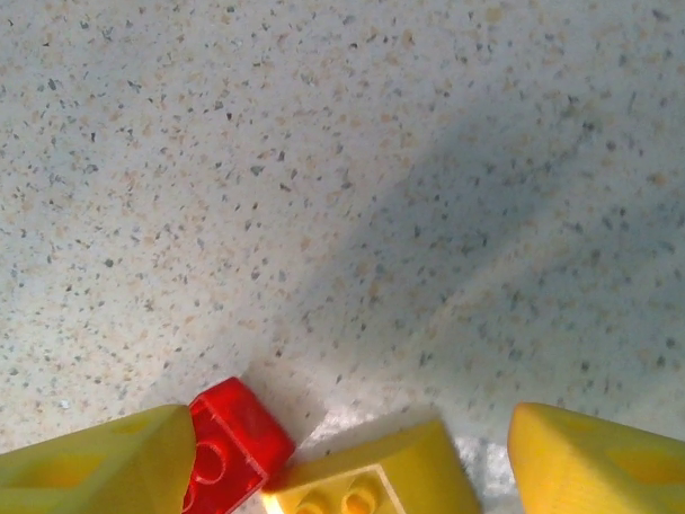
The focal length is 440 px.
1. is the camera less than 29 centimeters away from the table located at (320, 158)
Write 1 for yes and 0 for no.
1
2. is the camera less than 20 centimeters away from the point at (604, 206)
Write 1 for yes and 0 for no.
1
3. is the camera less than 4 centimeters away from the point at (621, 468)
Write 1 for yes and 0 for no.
0
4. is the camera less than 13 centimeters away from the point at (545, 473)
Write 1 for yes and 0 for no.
1
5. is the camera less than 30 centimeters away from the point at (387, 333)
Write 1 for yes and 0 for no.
1
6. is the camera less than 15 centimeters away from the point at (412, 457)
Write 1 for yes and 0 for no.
1
